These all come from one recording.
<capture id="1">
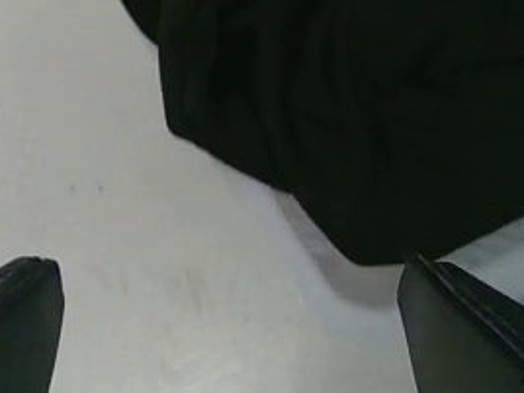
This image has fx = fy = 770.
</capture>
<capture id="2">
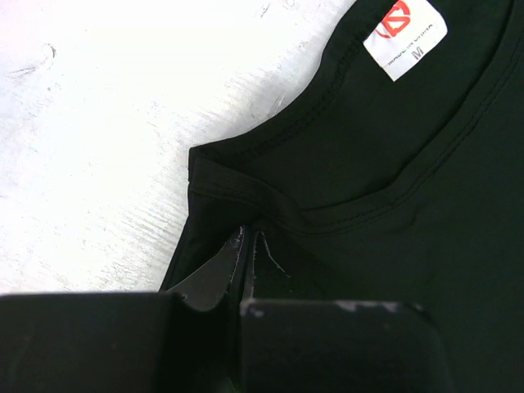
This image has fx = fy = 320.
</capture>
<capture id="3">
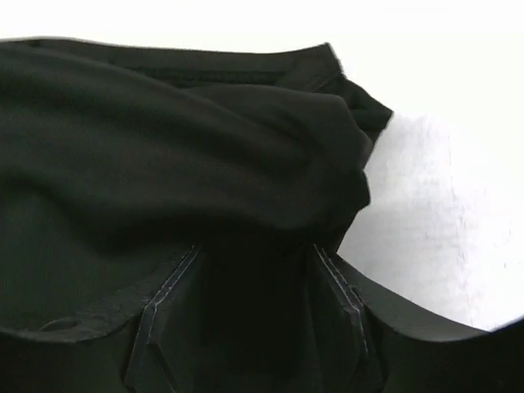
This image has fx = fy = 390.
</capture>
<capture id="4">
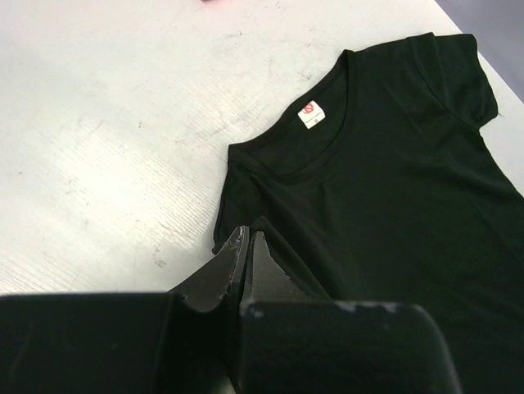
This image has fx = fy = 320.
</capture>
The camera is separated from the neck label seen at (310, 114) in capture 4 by 15.0 inches.
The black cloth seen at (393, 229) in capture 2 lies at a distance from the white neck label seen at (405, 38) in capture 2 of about 3.3 inches.
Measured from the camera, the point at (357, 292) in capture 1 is 12.1 inches away.
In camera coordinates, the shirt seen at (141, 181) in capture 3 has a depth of 5.3 inches.
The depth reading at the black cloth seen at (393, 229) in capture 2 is 6.1 inches.
